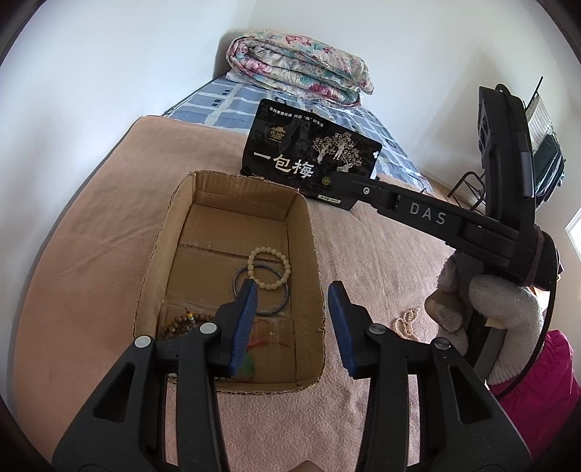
Prompt: how far away is pixel (416,88) from the folded floral quilt at pixel (297,72)
Give it in inches. Just the number.
Response: 41.4

Prompt: which one is more distant the open cardboard box at pixel (156,254) or the black snack bag at pixel (308,161)
Response: black snack bag

Prompt: need distance the open cardboard box at pixel (156,254) to pixel (414,151)
Give it in inches. Just the number.
Response: 81.3

Prompt: please estimate depth for the folded floral quilt at pixel (297,72)
Give it in inches. Just the number.
Response: 35.0

Prompt: Pixel (416,88) — depth? Give it in inches. Just the number.
Response: 49.9

Prompt: In the actual world, the black snack bag at pixel (308,161) is how far from pixel (242,204)? Give it in inches. Just the number.
Response: 5.7

Prompt: For pixel (385,223) and pixel (301,197), whose distance to the camera is larger?
Response: pixel (385,223)

